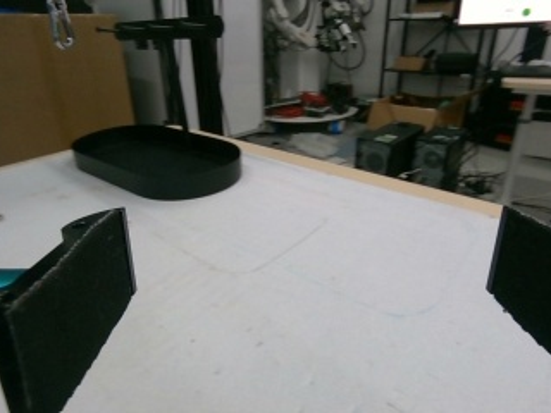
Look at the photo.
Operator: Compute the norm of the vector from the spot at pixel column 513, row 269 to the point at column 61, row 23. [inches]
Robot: 16.4
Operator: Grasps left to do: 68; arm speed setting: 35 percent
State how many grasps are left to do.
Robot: 68 grasps
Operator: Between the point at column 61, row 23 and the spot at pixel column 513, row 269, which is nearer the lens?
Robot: spot at pixel column 513, row 269
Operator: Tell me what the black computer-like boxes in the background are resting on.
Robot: The floor
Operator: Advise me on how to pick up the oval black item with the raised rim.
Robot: Grip it by its raised rim and lift slowly, keeping clear of the upright post beside it.
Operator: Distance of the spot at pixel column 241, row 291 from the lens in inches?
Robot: 11.5
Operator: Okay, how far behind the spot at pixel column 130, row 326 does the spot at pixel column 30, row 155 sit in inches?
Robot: 60.9
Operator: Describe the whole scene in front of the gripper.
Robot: A white work surface with a pale wooden edge fills the foreground, with an oval black tray-like item and a dark stand toward the back left. Behind it is a cluttered lab or workshop with cardboard boxes, shelving, robotic equipment and a lit screen. Two dark gripper fingers frame the view on either side.
